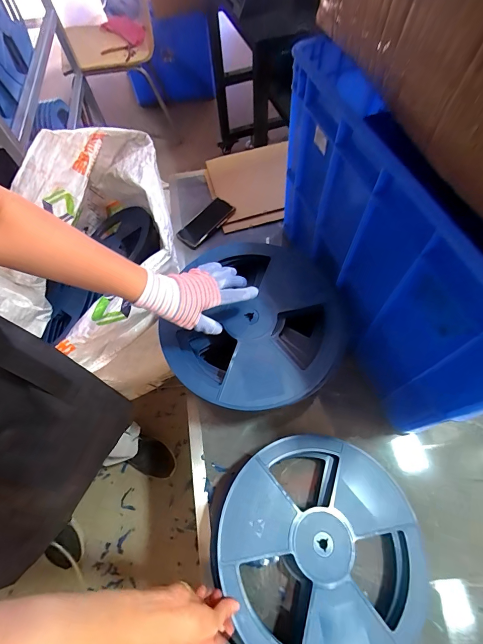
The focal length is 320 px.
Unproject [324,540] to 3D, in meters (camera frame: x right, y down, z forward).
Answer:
(0.131, 0.342, 0.498)

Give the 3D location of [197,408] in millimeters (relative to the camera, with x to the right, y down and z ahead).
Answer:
(-90, 179, 660)

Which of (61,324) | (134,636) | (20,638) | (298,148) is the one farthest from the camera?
(61,324)

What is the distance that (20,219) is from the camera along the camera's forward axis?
12.98 inches

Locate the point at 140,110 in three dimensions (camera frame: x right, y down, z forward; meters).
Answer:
(-0.597, -1.251, 1.878)

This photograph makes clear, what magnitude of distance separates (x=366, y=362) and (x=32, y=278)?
0.817m

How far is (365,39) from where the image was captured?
42.9cm

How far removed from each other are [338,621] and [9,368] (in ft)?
1.907

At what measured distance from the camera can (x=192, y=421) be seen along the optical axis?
2.122 ft

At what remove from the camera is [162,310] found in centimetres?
44.7

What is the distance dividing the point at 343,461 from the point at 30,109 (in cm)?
122.8

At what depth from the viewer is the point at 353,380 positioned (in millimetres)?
621

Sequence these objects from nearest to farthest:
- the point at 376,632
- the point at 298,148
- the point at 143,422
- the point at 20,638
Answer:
the point at 20,638 < the point at 376,632 < the point at 298,148 < the point at 143,422

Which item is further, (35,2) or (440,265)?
(35,2)

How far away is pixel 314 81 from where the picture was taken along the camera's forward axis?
47.2 centimetres

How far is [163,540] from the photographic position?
0.911 meters

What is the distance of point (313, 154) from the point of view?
1.838 feet

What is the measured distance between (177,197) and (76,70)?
0.862 meters

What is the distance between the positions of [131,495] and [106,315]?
659 millimetres

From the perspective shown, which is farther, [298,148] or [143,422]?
[143,422]

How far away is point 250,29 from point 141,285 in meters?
0.926

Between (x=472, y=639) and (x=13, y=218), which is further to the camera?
(x=472, y=639)

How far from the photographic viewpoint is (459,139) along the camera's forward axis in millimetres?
348
